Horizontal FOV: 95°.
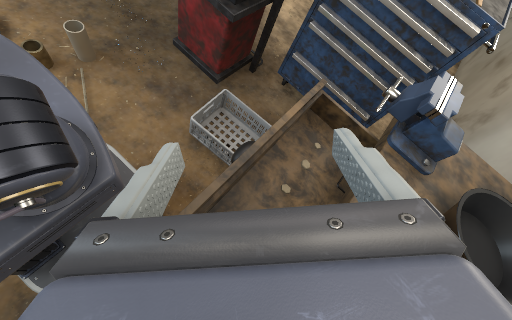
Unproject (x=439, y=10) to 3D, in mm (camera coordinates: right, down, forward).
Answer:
(692, -563, 892)

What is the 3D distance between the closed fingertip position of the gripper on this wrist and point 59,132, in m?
0.22

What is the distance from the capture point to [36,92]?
0.786ft

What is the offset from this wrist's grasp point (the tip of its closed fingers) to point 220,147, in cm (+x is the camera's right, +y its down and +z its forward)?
(-19.3, -6.0, 112.0)

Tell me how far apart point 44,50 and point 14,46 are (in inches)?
42.06

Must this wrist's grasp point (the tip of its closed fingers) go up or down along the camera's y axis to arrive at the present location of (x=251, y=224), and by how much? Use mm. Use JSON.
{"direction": "down", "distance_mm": 28}

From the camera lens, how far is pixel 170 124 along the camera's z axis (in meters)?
1.38

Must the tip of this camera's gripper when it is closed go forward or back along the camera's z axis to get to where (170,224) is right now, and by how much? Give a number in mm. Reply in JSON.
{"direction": "back", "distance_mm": 88}

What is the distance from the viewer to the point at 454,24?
3.004 ft

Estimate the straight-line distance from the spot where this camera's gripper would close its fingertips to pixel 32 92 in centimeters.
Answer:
23.9

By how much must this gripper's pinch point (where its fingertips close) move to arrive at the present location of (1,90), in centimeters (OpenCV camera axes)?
(-22.4, -5.3, 4.4)

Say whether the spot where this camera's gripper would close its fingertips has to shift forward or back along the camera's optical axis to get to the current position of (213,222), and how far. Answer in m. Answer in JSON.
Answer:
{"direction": "back", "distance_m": 0.089}

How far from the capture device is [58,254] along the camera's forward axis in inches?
31.51

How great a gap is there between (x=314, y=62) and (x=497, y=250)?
3.876 ft

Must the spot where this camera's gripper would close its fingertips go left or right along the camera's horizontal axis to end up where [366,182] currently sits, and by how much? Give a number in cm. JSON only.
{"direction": "right", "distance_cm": 5.1}

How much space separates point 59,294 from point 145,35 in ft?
6.17

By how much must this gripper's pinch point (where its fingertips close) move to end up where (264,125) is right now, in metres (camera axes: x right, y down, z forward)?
(0.050, -0.196, 1.233)

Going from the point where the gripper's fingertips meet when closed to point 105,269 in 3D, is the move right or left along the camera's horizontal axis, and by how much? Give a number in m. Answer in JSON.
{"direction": "left", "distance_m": 0.041}

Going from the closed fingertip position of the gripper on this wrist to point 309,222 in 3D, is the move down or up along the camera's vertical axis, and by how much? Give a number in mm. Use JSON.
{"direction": "down", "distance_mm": 27}

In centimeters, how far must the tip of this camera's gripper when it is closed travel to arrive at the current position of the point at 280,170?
47.7
